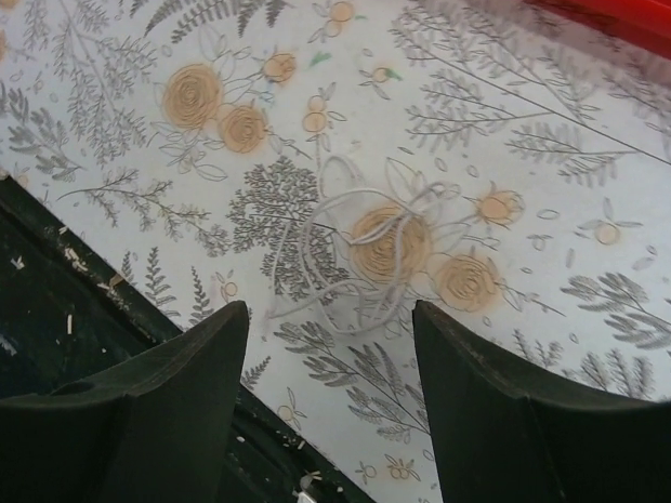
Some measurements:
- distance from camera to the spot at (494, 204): 20.2 cm
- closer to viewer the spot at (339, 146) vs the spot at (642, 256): The spot at (642, 256)
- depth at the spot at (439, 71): 21.2 cm
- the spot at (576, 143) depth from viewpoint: 19.4 cm
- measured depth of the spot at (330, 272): 22.2 cm
